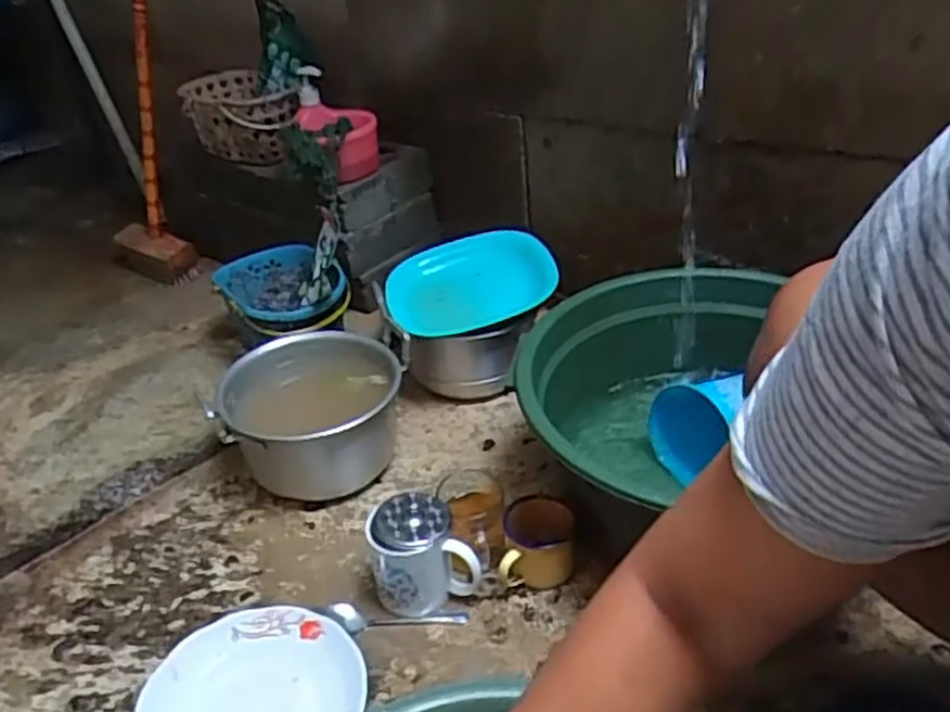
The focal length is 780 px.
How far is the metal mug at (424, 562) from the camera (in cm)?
79.4
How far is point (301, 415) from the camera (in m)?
0.891
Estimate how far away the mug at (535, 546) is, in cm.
81.6
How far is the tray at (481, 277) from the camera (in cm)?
107.9
